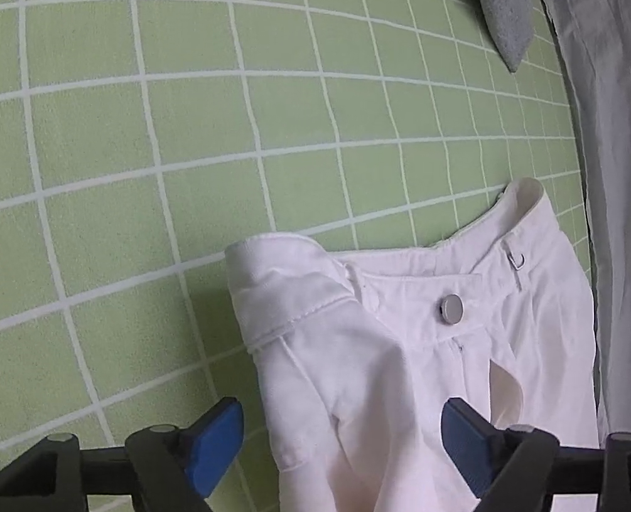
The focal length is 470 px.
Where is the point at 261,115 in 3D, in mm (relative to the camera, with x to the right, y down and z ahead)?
(-23, -60, 194)

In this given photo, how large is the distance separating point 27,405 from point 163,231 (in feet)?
0.257

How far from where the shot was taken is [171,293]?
0.542ft

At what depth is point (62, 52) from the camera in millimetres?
139

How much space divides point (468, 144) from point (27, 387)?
0.932ft

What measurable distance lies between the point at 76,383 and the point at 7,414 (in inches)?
1.07

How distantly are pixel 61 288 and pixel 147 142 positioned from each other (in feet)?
0.198

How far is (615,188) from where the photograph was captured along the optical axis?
0.450 meters

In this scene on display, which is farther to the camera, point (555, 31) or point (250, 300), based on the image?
point (555, 31)

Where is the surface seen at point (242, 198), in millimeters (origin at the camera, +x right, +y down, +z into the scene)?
(-29, -23, 186)

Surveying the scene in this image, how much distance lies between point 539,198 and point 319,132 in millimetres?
207

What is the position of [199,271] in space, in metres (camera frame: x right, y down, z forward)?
(-0.043, 0.005, 0.173)

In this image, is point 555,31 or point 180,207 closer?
point 180,207

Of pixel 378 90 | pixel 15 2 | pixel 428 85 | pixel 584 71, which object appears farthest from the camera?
pixel 584 71

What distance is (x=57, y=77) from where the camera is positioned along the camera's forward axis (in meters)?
0.138

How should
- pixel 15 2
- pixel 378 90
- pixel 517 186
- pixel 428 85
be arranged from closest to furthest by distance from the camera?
pixel 15 2
pixel 378 90
pixel 428 85
pixel 517 186

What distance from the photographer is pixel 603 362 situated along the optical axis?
0.477 metres

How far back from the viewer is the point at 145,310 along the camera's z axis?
15.8 cm

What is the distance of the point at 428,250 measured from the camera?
25.1 centimetres

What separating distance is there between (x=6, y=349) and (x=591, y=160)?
1.761ft

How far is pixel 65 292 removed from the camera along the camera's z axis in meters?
0.140

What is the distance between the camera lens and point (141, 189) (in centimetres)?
15.9

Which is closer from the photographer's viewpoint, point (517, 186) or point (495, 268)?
point (495, 268)
